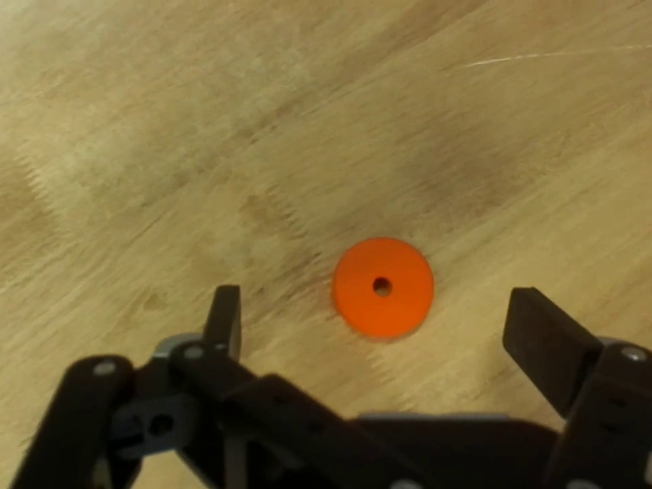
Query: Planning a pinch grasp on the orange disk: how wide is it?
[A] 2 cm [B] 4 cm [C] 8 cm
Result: B
